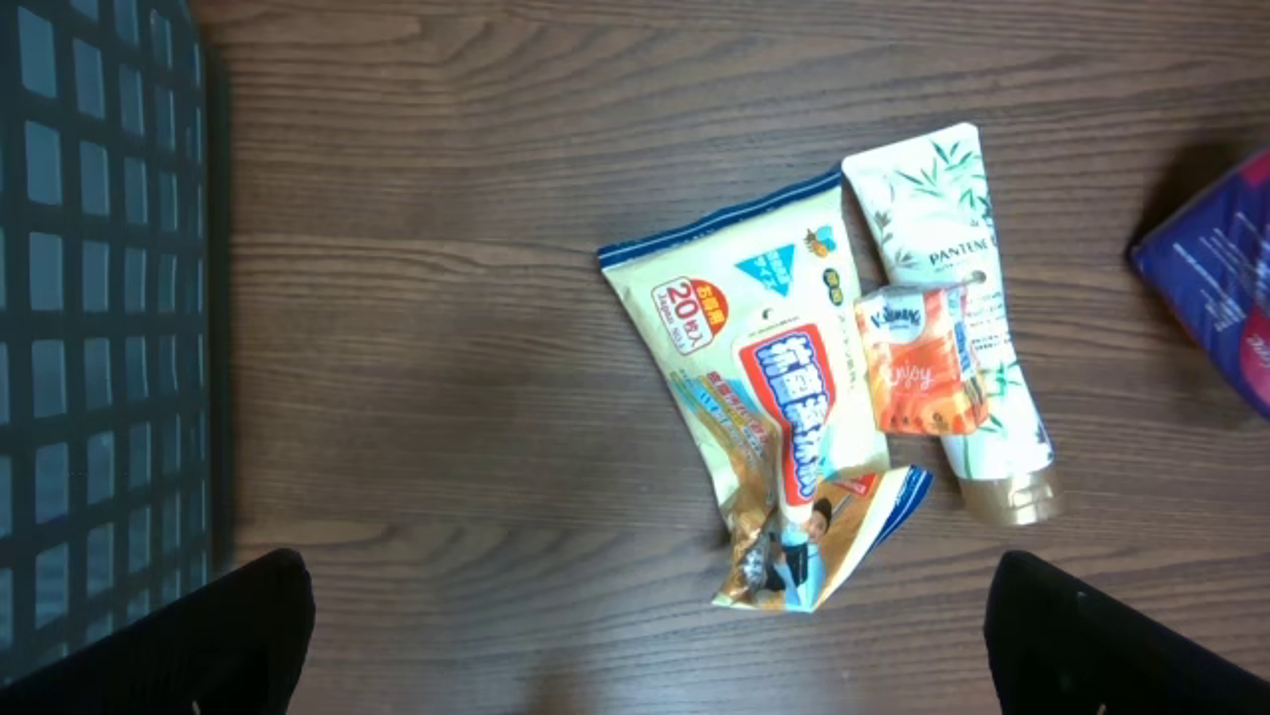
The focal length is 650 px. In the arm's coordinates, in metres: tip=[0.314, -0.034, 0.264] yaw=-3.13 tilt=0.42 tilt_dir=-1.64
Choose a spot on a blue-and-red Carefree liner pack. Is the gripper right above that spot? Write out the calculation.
Blue-and-red Carefree liner pack: pixel (1201, 259)
Going straight down, the gripper lands at: (617, 401)
Offset right in the image ≈ 0.293 m
Offset up in the image ≈ 0.079 m
Image right, in the arm's axes = (cos(yaw), sin(yaw)) = (cos(-3.13), sin(-3.13)) = (-1.000, -0.012)
Image up, in the arm's axes = (-sin(yaw), cos(yaw)) = (0.012, -1.000)
Move = offset right × image right + offset up × image up = 0.293 × (-1.000, -0.012) + 0.079 × (0.012, -1.000) = (-0.292, -0.083) m
Goal = tip + move = (0.314, -0.034) + (-0.292, -0.083) = (0.022, -0.117) m
Distance to move = √((-0.292)² + (-0.083)²) = 0.304 m
Lined up (within 0.02 m)? 0.304 ≥ 0.02, so no
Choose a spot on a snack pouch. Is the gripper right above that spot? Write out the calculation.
Snack pouch: pixel (739, 285)
Going straight down, the gripper lands at: (617, 401)
Offset right in the image ≈ 0.061 m
Offset up in the image ≈ 0.062 m
Image right, in the arm's axes = (cos(yaw), sin(yaw)) = (cos(-3.13), sin(-3.13)) = (-1.000, -0.012)
Image up, in the arm's axes = (-sin(yaw), cos(yaw)) = (0.012, -1.000)
Move = offset right × image right + offset up × image up = 0.061 × (-1.000, -0.012) + 0.062 × (0.012, -1.000) = (-0.060, -0.063) m
Goal = tip + move = (0.314, -0.034) + (-0.060, -0.063) = (0.254, -0.097) m
Distance to move = √((-0.060)² + (-0.063)²) = 0.087 m
Lined up (within 0.02 m)? 0.087 ≥ 0.02, so no
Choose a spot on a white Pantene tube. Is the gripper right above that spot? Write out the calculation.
White Pantene tube: pixel (919, 179)
Going straight down, the gripper lands at: (617, 401)
Offset right in the image ≈ 0.160 m
Offset up in the image ≈ 0.122 m
Image right, in the arm's axes = (cos(yaw), sin(yaw)) = (cos(-3.13), sin(-3.13)) = (-1.000, -0.012)
Image up, in the arm's axes = (-sin(yaw), cos(yaw)) = (0.012, -1.000)
Move = offset right × image right + offset up × image up = 0.160 × (-1.000, -0.012) + 0.122 × (0.012, -1.000) = (-0.159, -0.124) m
Goal = tip + move = (0.314, -0.034) + (-0.159, -0.124) = (0.155, -0.158) m
Distance to move = √((-0.159)² + (-0.124)²) = 0.202 m
Lined up (within 0.02 m)? 0.202 ≥ 0.02, so no
